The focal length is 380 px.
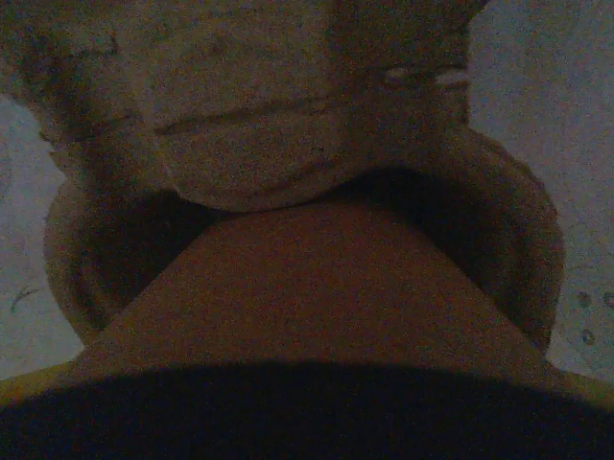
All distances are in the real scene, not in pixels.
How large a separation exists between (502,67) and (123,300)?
11.4cm

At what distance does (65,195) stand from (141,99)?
1.14 inches

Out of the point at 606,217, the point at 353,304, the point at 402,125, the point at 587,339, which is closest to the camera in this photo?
the point at 353,304

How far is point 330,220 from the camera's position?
0.252 feet

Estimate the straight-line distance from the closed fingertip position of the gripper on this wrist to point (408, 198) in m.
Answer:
0.05

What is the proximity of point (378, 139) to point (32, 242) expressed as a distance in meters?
0.12

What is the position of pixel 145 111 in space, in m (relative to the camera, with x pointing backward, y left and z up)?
(-0.077, 0.033, 0.024)

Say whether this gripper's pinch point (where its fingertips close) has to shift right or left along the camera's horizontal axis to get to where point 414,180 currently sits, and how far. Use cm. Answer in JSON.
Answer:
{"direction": "right", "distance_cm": 2.6}

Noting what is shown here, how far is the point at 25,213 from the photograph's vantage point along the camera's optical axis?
12.0 centimetres

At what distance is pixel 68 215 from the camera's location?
0.284ft

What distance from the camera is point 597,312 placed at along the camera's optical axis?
12.1 centimetres

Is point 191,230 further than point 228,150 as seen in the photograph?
Yes

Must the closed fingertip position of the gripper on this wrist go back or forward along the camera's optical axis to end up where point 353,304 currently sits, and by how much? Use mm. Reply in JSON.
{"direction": "back", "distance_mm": 43}

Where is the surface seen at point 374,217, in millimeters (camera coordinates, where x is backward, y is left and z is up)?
(-85, -16, 3)

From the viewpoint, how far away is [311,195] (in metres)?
0.09

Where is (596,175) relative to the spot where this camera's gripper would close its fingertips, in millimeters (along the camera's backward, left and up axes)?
(-4, -75, 48)

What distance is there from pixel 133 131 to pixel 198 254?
30mm

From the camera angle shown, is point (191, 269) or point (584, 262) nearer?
point (191, 269)

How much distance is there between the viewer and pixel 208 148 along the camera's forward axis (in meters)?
0.08

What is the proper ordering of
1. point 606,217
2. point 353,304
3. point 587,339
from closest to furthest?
point 353,304, point 606,217, point 587,339

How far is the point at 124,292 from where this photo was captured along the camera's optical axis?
0.344 ft

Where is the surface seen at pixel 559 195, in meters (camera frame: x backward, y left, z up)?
(-0.102, -0.069, 0.009)

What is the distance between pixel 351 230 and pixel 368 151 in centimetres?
1.8

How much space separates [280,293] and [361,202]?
0.152 feet

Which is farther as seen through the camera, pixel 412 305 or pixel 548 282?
pixel 548 282

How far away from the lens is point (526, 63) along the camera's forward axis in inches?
3.37

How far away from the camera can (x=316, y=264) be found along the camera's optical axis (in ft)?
0.20
